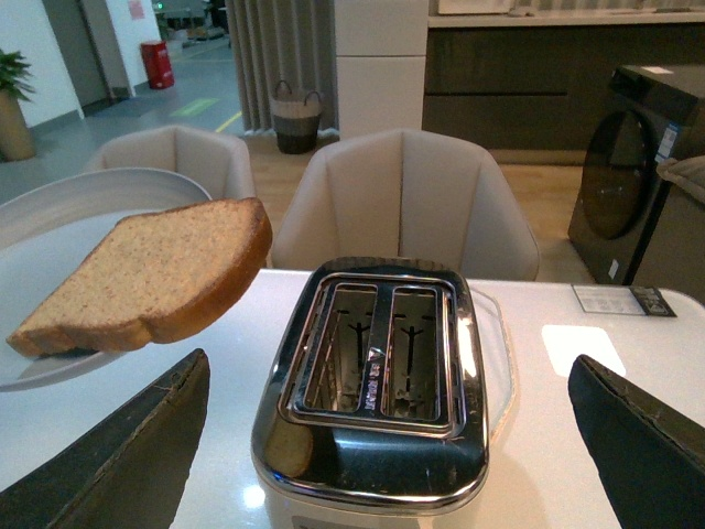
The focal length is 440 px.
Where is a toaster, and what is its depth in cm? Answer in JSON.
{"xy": [376, 440], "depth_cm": 26.9}
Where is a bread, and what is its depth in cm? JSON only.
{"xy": [142, 282], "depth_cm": 23.8}
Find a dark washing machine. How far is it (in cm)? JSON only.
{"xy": [640, 166], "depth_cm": 168.2}
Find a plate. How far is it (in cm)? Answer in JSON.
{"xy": [67, 200], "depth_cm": 35.2}
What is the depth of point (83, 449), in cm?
6.9
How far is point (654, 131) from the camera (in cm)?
159.8
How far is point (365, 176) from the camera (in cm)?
87.4
